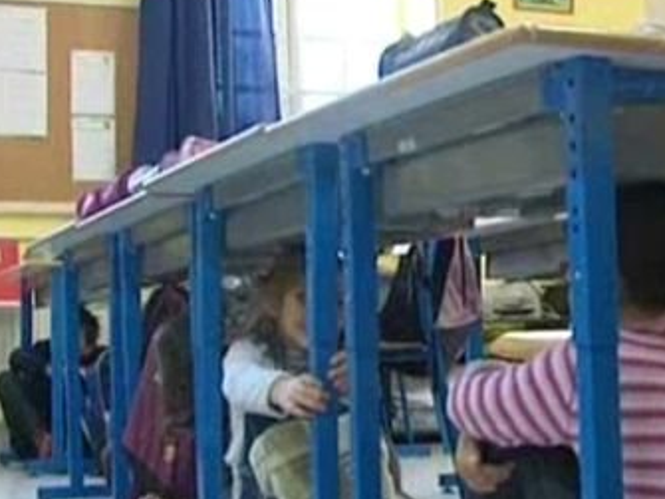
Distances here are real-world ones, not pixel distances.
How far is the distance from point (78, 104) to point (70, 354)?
1793 millimetres

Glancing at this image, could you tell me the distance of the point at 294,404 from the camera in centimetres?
195

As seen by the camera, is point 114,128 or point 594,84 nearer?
point 594,84

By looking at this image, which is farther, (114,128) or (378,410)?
(114,128)

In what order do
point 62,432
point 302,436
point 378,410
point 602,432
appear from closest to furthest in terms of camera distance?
point 602,432, point 378,410, point 302,436, point 62,432

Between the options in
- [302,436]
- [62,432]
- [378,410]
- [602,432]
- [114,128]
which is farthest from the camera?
[114,128]

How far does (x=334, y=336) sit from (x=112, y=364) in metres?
1.30

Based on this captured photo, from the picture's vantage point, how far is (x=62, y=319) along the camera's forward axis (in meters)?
3.90

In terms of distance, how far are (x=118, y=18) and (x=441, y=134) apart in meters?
4.05

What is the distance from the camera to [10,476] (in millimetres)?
4172

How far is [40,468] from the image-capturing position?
4281 millimetres

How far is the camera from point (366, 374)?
182cm

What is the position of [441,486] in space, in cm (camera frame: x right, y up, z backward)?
(29, -63, -356)

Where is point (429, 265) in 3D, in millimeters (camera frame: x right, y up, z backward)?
(261, -43, -3640)

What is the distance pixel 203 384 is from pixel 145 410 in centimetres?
49

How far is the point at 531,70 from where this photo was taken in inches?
53.6

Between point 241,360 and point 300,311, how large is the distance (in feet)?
0.46

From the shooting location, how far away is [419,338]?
4.35 m

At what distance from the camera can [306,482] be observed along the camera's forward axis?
7.37 feet

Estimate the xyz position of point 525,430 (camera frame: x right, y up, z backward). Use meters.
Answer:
(0.20, -0.18, -1.38)

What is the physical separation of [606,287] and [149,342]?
1.87 metres

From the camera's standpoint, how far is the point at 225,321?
8.67 ft
